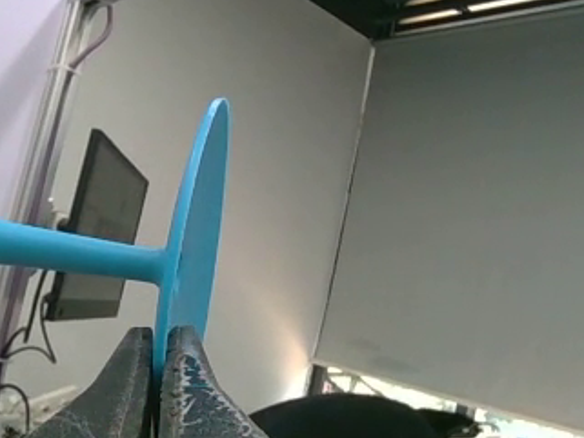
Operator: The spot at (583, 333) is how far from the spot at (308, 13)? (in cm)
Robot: about 177.4 centimetres
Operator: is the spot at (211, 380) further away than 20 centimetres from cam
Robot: no
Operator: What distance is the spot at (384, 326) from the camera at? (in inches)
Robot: about 129.5 inches
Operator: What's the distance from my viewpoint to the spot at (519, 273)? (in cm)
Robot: about 289.4 centimetres
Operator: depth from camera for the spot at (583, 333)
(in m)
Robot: about 2.685 metres
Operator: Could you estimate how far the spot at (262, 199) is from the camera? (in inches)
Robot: about 124.6 inches
